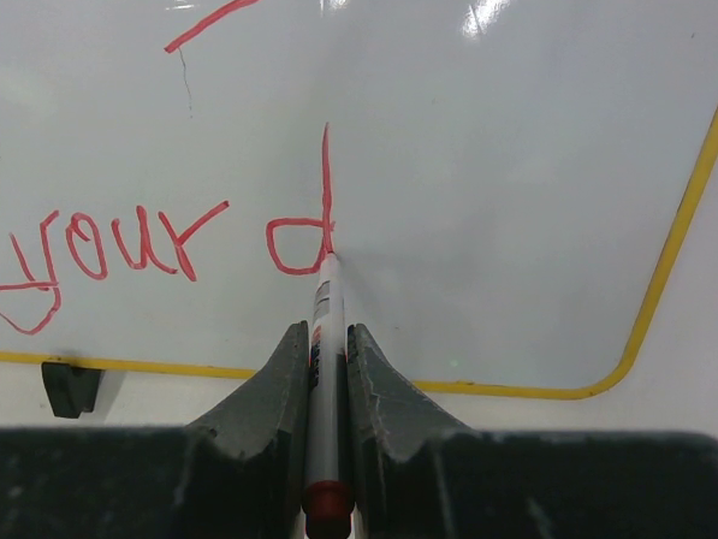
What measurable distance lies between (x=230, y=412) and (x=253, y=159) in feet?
0.479

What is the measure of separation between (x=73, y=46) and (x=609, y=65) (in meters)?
0.198

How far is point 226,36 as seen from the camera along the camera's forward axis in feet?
0.619

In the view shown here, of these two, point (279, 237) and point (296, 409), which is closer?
point (296, 409)

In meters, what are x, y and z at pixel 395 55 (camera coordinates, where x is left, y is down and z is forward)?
(-0.013, -0.078, 0.190)

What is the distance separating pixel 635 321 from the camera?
0.242m

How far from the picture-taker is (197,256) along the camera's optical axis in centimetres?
23.3

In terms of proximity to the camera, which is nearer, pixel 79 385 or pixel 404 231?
pixel 404 231

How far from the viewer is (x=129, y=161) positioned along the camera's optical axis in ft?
0.698

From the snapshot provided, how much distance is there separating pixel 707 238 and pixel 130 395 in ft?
1.145

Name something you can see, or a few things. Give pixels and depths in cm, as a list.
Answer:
- marker [325, 285]: 19.3 cm

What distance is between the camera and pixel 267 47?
19.0 centimetres

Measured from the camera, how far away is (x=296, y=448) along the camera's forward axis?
8.2 centimetres

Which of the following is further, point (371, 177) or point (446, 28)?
point (371, 177)

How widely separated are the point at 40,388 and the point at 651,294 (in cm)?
30.9

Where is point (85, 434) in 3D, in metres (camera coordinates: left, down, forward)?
(0.018, 0.011, 0.033)

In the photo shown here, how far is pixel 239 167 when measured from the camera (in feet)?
0.698

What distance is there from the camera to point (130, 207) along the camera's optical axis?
0.731ft
